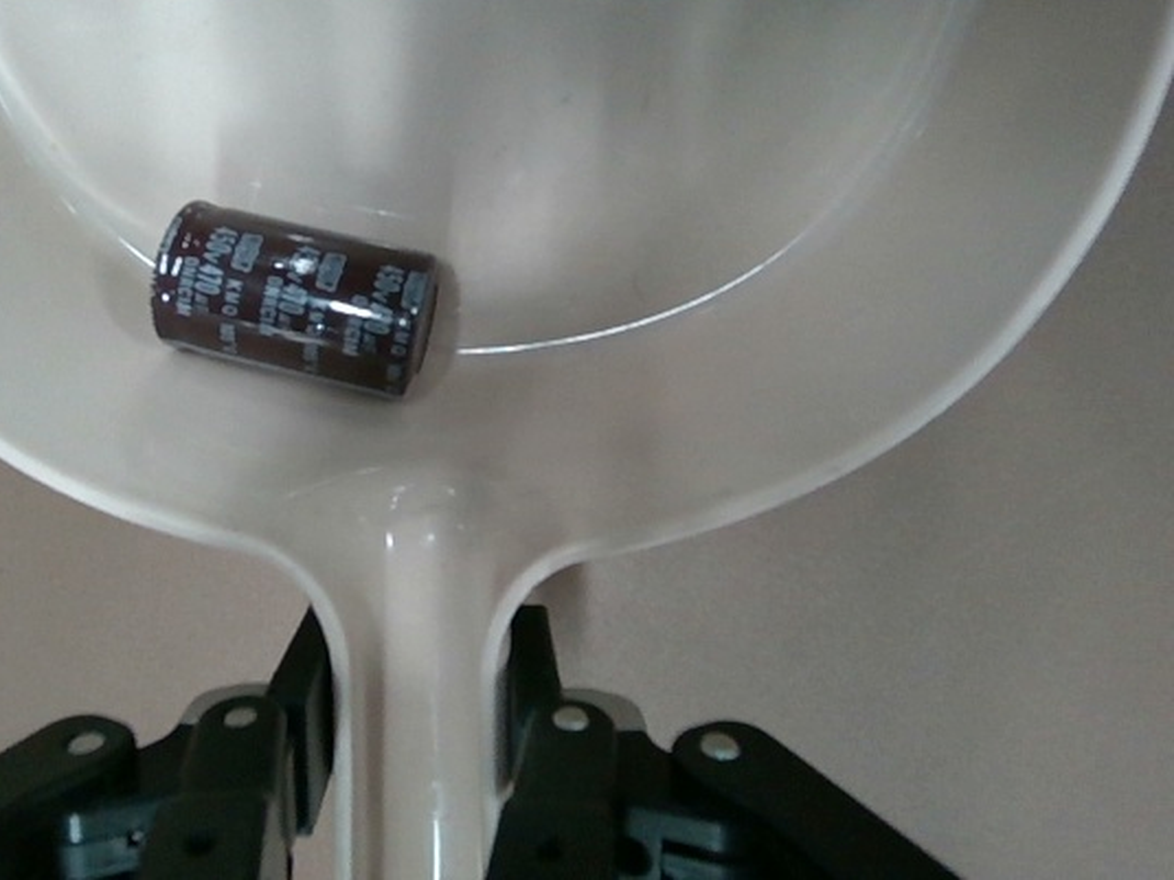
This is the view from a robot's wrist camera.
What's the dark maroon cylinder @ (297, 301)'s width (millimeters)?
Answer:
30 mm.
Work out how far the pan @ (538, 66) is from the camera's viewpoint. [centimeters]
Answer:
17.4 cm.
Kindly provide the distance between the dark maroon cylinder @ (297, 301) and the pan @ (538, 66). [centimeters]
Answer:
6.9 cm.
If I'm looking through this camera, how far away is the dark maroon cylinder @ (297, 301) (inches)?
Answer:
6.7 in.
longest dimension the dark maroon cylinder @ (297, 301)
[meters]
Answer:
0.056 m.
